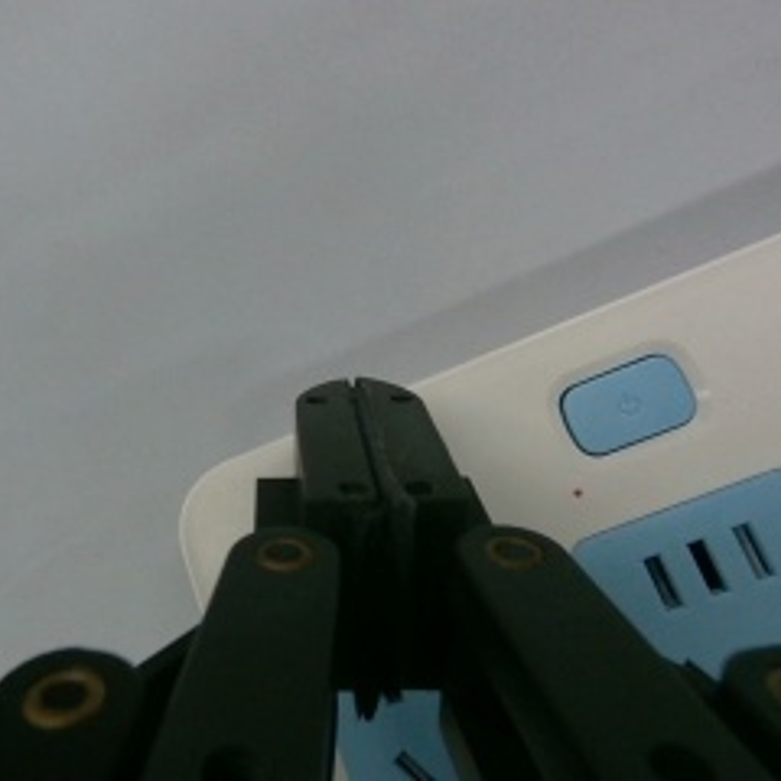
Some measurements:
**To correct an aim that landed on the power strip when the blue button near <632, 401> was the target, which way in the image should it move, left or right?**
Left

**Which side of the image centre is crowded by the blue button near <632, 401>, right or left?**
Right

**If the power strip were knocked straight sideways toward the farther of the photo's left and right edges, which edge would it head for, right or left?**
Left

